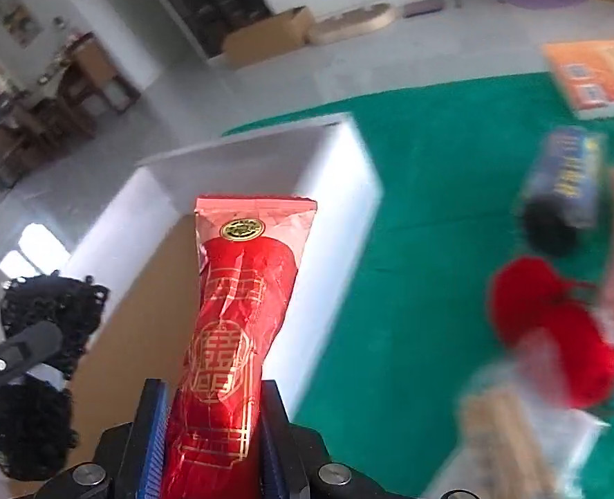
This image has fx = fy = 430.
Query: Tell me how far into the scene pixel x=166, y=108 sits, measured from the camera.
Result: 3.07 m
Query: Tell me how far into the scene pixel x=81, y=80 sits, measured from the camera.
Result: 3.48 m
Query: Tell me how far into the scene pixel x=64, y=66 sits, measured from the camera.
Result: 3.39 m
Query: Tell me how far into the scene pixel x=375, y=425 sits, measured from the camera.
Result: 0.28 m
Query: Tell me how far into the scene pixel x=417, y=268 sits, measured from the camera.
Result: 0.36 m
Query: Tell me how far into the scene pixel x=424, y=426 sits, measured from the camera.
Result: 0.27 m
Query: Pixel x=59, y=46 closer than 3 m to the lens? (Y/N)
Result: N
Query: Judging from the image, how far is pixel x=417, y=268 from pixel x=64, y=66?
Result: 4.25 m
